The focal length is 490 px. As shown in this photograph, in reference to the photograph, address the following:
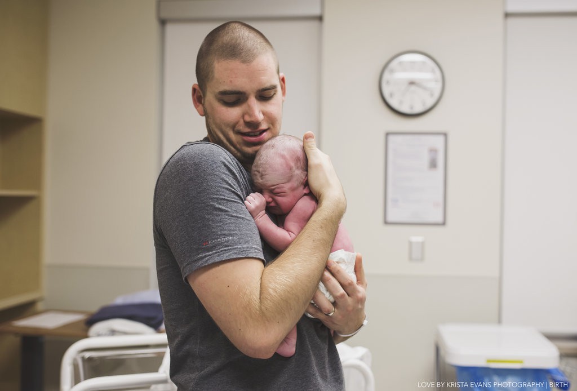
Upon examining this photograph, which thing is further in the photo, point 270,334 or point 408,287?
point 408,287

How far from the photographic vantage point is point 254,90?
0.92 m

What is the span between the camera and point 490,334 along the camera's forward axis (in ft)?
7.70

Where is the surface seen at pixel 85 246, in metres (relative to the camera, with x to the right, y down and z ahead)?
(-1.23, 0.31, 2.97)

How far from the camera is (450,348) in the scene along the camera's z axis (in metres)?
2.17

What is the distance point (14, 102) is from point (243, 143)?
228cm

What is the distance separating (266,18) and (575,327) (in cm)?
247

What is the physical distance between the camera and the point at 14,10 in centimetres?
269

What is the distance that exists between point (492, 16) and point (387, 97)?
0.72 m

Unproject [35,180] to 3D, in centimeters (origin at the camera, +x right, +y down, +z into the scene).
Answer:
(-152, -9, 296)

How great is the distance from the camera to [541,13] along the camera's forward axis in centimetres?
273

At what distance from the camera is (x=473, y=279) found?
272cm

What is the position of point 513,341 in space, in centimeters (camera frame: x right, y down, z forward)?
(103, 67, 226)

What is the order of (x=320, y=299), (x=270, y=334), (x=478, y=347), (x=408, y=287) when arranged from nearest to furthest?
(x=270, y=334)
(x=320, y=299)
(x=478, y=347)
(x=408, y=287)

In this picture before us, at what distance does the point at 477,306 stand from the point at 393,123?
1117mm

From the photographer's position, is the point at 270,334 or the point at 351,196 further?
the point at 351,196

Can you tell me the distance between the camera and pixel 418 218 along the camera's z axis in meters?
2.75

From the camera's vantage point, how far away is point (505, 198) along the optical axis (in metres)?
2.77

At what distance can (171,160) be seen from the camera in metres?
0.84

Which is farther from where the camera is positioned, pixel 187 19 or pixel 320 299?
pixel 187 19

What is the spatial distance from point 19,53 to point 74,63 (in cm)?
31

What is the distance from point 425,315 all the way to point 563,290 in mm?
777

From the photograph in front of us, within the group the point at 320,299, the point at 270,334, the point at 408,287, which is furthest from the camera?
the point at 408,287
